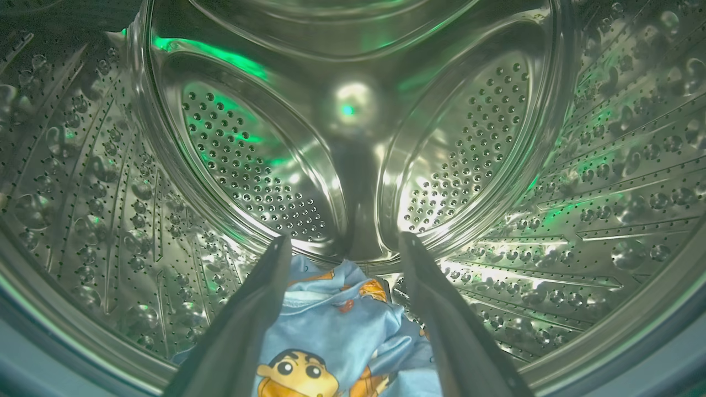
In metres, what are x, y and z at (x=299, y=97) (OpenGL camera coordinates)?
(-0.072, 0.145, -0.334)

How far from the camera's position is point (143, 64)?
0.946ft

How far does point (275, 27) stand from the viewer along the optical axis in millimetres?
290

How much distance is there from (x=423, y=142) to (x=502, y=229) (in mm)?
161

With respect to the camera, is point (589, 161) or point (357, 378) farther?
point (589, 161)

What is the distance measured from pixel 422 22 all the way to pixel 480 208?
25.9 cm

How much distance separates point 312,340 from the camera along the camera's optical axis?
174 millimetres

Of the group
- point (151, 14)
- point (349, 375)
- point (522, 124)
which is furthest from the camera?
point (522, 124)

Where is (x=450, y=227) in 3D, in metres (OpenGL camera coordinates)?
(0.146, -0.024, -0.419)

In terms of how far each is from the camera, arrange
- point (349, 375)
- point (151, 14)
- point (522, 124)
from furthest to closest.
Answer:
point (522, 124), point (151, 14), point (349, 375)

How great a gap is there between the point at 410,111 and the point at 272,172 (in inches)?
8.20

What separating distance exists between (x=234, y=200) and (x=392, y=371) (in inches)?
13.04

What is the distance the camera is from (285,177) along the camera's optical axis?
0.389 m

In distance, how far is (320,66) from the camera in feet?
1.035

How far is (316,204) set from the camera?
401mm

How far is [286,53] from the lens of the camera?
0.308 m

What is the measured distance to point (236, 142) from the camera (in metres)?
0.365

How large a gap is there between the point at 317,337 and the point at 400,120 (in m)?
0.270

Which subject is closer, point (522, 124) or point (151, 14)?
point (151, 14)

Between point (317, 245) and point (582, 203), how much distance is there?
343 mm

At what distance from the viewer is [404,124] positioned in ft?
1.117

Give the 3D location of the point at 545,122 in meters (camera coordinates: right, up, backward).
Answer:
(0.234, 0.113, -0.326)
